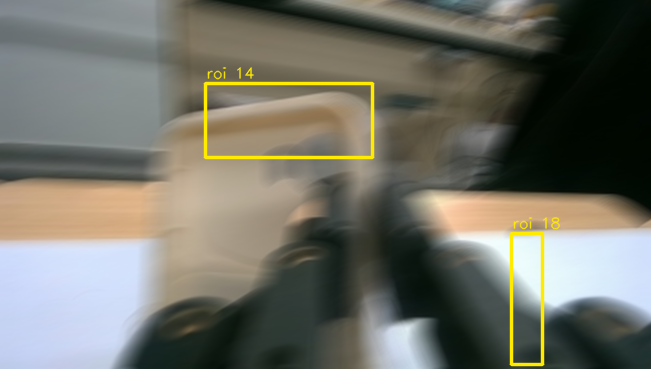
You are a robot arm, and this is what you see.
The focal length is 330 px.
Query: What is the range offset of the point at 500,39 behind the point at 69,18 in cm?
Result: 39.0
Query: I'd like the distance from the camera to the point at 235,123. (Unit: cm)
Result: 12.0
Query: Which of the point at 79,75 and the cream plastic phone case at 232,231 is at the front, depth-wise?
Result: cream plastic phone case at 232,231
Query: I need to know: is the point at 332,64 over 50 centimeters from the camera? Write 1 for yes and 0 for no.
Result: 1
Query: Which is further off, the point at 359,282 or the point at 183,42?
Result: point at 183,42
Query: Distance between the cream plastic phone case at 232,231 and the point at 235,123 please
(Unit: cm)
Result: 3.8
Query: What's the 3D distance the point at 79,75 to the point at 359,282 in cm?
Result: 132.2
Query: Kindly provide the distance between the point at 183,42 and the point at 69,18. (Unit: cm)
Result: 31.1
